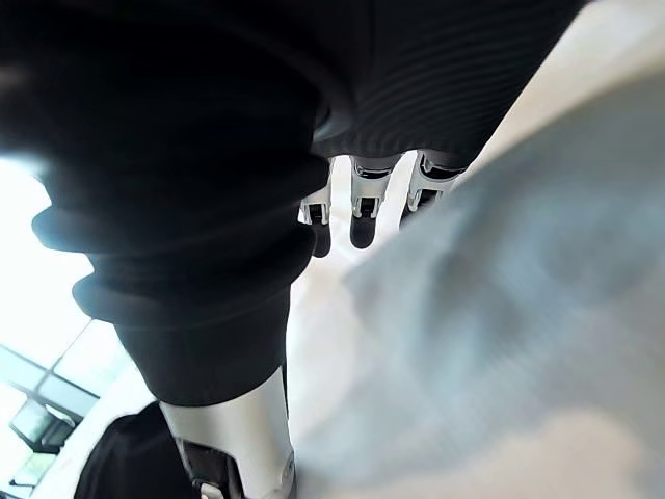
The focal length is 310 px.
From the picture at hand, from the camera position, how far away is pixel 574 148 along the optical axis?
0.11 m

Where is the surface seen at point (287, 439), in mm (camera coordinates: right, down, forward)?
(-11, 54, 95)

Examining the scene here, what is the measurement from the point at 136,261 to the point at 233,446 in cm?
5.3

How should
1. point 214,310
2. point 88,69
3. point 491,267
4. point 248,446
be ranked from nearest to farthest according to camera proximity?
point 88,69, point 214,310, point 248,446, point 491,267

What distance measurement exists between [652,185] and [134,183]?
4.75 inches

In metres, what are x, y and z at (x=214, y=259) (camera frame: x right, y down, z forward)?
(-0.019, 0.000, 0.055)

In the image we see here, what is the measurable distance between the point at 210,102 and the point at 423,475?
97 mm

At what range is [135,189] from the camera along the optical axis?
45mm

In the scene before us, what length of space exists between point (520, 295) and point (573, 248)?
0.02 metres

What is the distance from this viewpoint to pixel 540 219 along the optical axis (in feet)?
0.33

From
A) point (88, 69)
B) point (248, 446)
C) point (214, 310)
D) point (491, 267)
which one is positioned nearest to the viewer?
point (88, 69)

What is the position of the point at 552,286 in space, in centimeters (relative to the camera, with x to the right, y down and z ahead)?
(6.2, 0.7, 8.5)

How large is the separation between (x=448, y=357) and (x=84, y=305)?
94mm

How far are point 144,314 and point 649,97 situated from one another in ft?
0.51

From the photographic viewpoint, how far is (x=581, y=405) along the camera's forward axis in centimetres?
6.7

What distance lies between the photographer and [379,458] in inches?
3.79

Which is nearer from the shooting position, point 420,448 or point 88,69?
point 88,69

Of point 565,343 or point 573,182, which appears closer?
point 565,343

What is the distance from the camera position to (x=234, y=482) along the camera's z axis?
0.273 feet

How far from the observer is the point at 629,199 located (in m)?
0.08

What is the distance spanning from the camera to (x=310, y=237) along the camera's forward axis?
7.1cm

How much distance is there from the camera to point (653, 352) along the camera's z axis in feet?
0.21

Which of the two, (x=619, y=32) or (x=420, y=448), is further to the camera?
(x=619, y=32)
